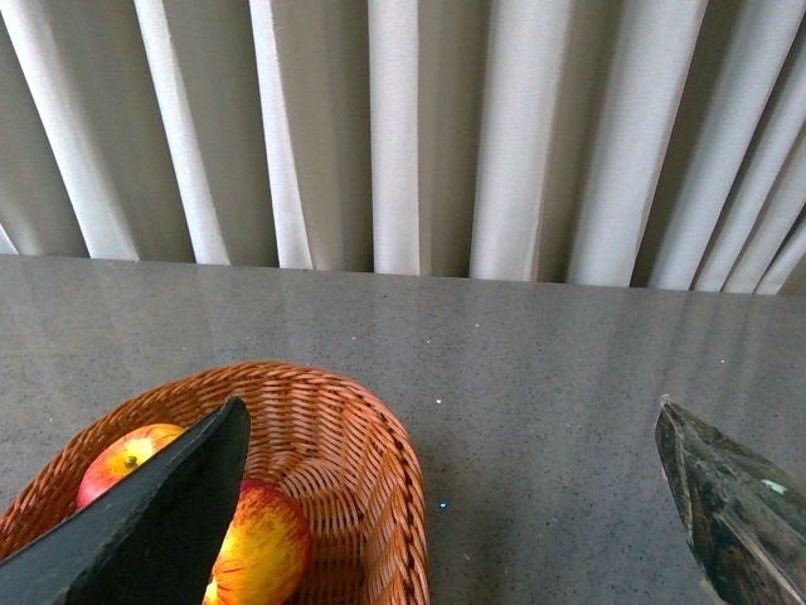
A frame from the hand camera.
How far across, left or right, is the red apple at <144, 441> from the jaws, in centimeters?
Best guess: 17.3 centimeters left.
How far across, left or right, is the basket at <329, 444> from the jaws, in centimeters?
Best guess: 6.5 centimeters left.
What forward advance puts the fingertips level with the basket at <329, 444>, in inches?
About 8.1 inches along the axis.
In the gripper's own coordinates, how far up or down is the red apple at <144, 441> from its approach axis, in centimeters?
You'd move 16.2 centimeters down.
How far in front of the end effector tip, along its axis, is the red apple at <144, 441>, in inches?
About 6.1 inches along the axis.
